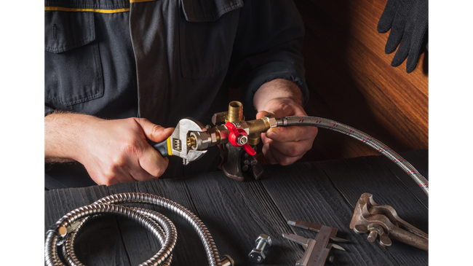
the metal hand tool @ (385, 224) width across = 4.9 cm
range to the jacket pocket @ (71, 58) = 79.0 cm
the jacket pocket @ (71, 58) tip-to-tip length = 15.2 cm
